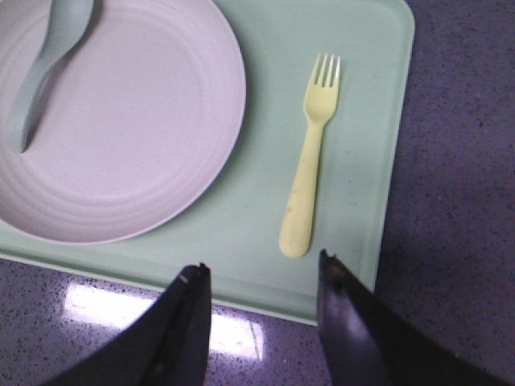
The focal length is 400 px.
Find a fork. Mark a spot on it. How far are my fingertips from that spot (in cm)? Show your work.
Where the fingertips would meet: pixel (265, 292), depth: about 11.7 cm
Fork: pixel (320, 98), depth: about 31.4 cm
Forward = object depth - fingertip depth = 31.4 - 11.7 = 19.7 cm
Right of the fingertips: about 4.9 cm
Down from the fingertips: about -9.9 cm
Straight-line distance = sqrt(forward^2 + right^2 + down^2) = sqrt(19.7^2 + 4.9^2 + (-9.9)^2) = 22.6 cm
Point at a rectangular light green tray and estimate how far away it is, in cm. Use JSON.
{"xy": [228, 231], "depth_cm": 30.1}
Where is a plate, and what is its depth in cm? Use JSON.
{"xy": [142, 114], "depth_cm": 32.0}
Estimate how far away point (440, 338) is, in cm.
27.8
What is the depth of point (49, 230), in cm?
28.5
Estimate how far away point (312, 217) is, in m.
0.30
